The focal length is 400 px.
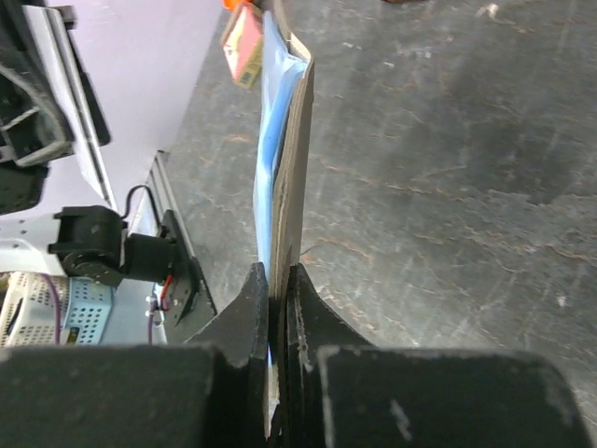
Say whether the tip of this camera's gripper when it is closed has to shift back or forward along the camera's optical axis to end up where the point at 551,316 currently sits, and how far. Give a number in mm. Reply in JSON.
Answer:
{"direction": "forward", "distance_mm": 22}

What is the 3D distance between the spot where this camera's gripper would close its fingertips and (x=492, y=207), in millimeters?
118

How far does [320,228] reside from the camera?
31.1 centimetres

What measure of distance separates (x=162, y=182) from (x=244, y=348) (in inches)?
26.98

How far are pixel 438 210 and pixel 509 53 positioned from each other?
0.087 meters

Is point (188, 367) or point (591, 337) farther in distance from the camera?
point (591, 337)

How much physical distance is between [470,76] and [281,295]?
18.6 cm

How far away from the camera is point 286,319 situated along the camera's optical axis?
0.095 meters

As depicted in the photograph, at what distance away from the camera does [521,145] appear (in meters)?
0.196

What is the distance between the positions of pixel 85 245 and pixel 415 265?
1.263 feet

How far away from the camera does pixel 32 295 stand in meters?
0.766

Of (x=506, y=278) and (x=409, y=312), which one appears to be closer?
(x=506, y=278)

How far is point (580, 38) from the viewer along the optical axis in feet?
0.603

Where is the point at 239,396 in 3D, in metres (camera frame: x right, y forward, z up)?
(-0.007, 0.047, -0.020)

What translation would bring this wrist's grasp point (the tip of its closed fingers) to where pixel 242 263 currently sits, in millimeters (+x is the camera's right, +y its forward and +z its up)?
(-50, 256, -23)

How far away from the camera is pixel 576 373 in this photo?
0.525 ft

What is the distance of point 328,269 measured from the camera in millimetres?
293

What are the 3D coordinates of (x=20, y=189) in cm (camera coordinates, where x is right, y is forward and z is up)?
(-25.4, 35.6, 3.1)

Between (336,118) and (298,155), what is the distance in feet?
0.705

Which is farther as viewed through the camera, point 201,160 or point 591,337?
point 201,160

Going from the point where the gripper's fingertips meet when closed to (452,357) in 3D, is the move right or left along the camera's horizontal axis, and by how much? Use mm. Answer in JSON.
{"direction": "right", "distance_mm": 20}

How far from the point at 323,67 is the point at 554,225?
0.787 feet

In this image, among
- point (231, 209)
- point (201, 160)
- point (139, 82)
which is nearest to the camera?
point (231, 209)

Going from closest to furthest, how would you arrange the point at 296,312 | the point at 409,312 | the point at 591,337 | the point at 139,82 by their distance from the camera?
the point at 296,312
the point at 591,337
the point at 409,312
the point at 139,82

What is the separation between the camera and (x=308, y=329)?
86mm

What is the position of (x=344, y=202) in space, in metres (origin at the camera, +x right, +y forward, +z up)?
(0.033, 0.294, 0.016)

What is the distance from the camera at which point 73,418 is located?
0.099ft
